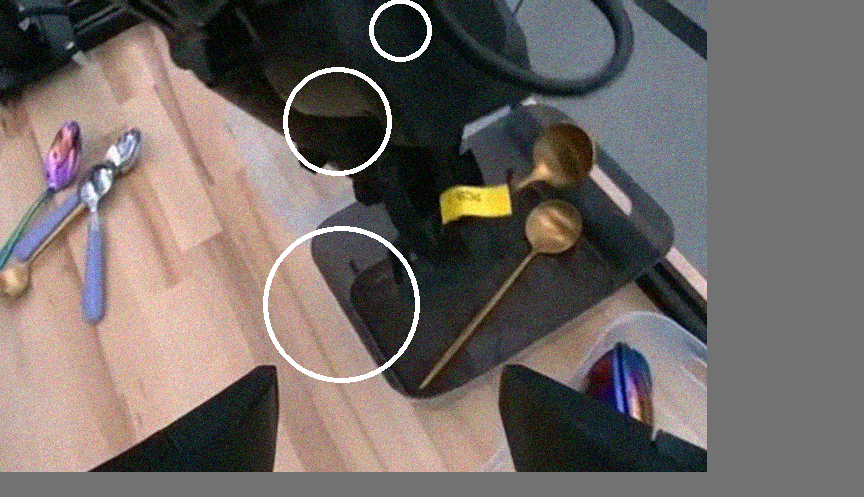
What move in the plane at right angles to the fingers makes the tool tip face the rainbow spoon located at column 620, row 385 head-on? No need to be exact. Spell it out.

sixteen centimetres to the right, eleven centimetres down

